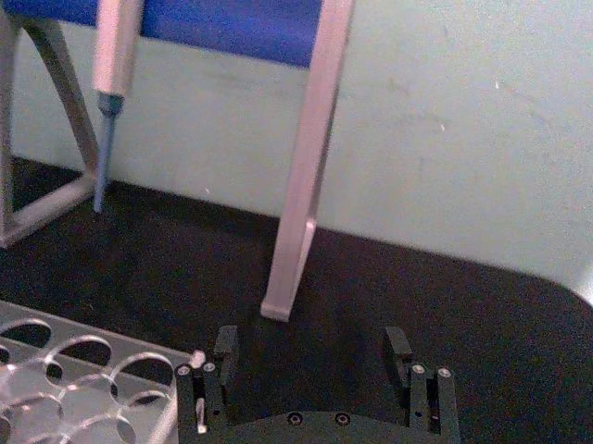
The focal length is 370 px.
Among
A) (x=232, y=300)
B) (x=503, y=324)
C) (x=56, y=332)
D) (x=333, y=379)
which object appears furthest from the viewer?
(x=503, y=324)

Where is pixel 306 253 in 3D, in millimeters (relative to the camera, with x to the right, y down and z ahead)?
(13, 34, 397)

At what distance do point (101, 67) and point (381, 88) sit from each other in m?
0.27

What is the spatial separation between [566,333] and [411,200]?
0.21 m

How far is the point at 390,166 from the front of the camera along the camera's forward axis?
426mm

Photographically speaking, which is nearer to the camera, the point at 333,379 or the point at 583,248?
the point at 333,379

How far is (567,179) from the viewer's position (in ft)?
1.31

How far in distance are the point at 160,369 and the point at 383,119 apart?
326 mm

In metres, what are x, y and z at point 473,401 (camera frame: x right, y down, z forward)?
(0.143, 0.143, 0.288)

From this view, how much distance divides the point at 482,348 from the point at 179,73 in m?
0.43

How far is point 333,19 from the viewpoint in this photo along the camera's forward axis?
25.1 centimetres

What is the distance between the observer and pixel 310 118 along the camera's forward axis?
27.2 cm

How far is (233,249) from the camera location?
40.6cm

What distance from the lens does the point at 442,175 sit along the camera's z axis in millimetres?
420

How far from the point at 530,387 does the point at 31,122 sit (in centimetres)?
64.4

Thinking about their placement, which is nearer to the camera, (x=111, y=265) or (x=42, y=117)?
(x=111, y=265)

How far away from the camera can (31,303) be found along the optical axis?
0.996ft

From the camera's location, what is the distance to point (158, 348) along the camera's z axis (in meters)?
0.20

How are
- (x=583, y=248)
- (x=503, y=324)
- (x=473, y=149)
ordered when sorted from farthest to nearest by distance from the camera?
(x=583, y=248) > (x=473, y=149) > (x=503, y=324)

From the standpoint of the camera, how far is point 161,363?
0.888 feet

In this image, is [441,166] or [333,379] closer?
[333,379]

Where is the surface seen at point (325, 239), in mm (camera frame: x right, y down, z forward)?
(38, 21, 450)

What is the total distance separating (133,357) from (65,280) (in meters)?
0.19
